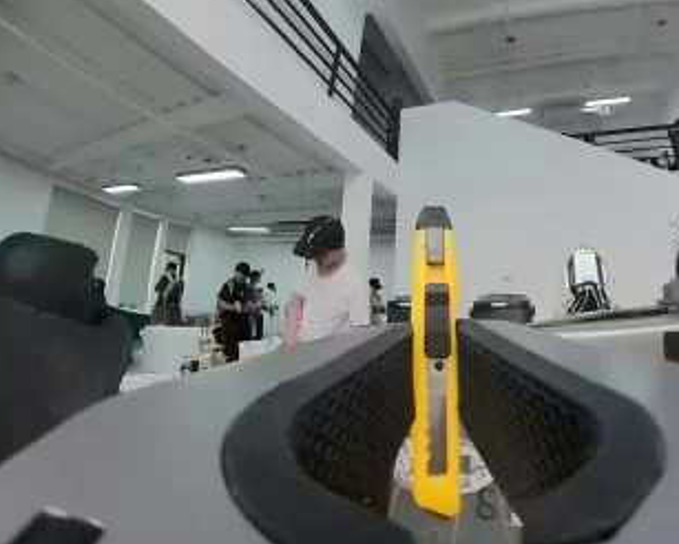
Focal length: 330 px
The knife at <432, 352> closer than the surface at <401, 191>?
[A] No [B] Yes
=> [B]
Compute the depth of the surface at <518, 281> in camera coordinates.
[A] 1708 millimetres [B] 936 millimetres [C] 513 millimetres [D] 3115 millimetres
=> [D]
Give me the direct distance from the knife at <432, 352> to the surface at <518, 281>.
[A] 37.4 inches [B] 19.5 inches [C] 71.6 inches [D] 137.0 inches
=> [D]
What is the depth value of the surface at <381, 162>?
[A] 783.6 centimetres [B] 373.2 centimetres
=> [B]
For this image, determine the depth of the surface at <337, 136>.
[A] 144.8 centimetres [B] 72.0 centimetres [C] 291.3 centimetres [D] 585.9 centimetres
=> [C]
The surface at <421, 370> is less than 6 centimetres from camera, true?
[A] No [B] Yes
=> [A]
